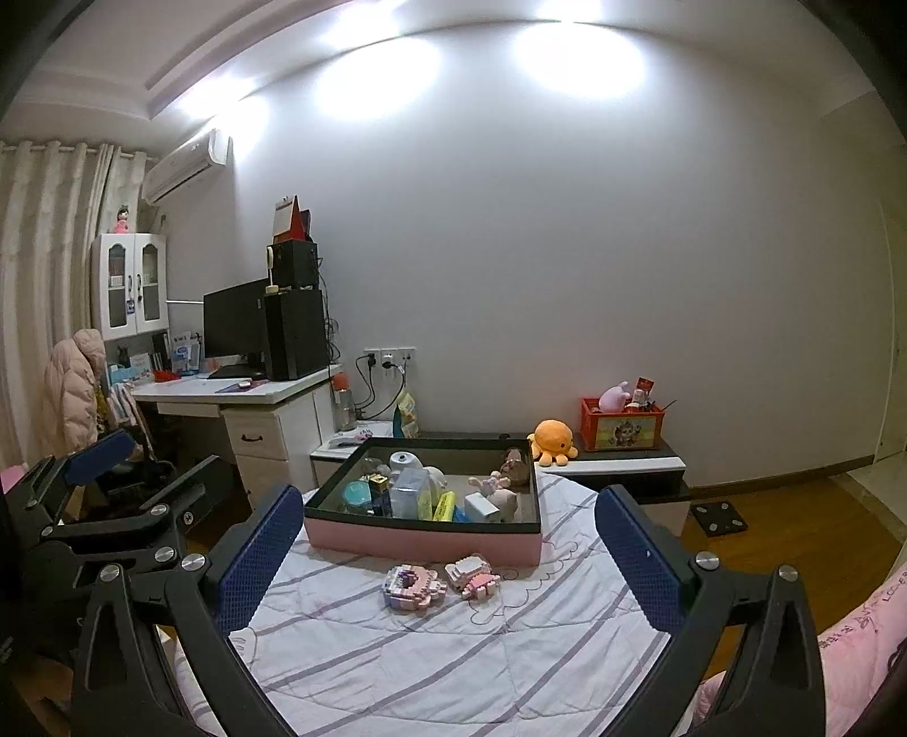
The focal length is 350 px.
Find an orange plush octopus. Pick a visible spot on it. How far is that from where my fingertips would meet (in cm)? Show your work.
Where the fingertips would meet: pixel (449, 485), depth ≈ 12.9 cm
Orange plush octopus: pixel (552, 439), depth ≈ 121.5 cm
Forward = object depth - fingertip depth = 121.5 - 12.9 = 108.6 cm
Right of the fingertips ≈ 38.3 cm
Down from the fingertips ≈ 14.6 cm
Straight-line distance = sqrt(forward^2 + right^2 + down^2) = sqrt(108.6^2 + 38.3^2 + 14.6^2) = 116.1 cm
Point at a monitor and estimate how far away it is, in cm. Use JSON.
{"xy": [235, 323], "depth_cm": 152.2}
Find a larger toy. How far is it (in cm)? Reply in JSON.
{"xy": [410, 587], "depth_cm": 30.6}
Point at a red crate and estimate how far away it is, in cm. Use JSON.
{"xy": [621, 427], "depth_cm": 123.5}
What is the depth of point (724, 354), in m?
1.26
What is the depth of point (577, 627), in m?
0.25
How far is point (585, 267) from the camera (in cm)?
132.2
